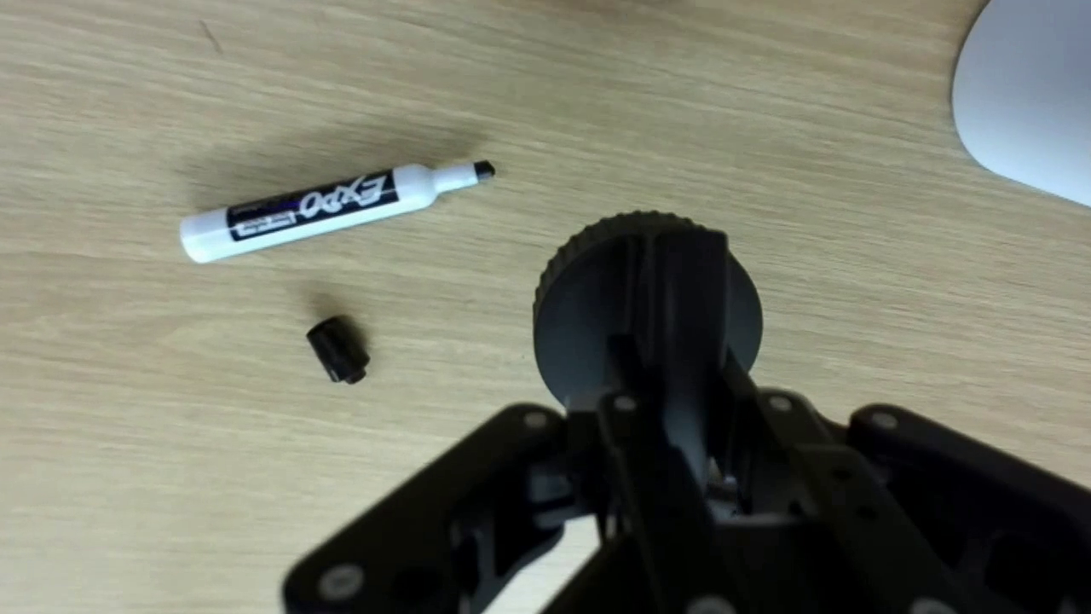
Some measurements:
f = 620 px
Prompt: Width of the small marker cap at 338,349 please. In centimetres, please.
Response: My estimate is 2.3 cm.

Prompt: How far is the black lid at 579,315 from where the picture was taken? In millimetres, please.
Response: 168 mm or so.

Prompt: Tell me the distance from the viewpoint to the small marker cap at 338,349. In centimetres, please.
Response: Approximately 26.7 cm.

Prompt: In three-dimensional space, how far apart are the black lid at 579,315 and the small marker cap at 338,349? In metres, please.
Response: approx 0.140 m

